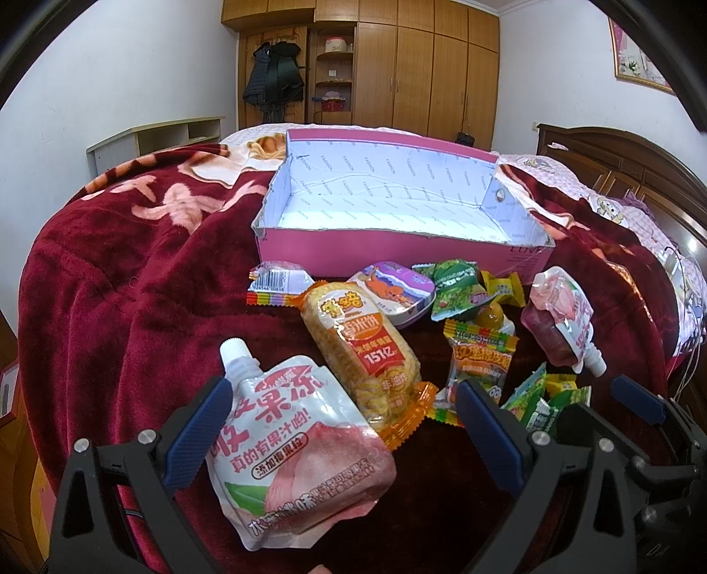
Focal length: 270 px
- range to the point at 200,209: 0.329 meters
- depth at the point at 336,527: 0.091 meters
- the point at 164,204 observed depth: 0.325 meters
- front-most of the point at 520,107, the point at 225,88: the point at 520,107
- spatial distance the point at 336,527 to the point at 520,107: 3.114 meters
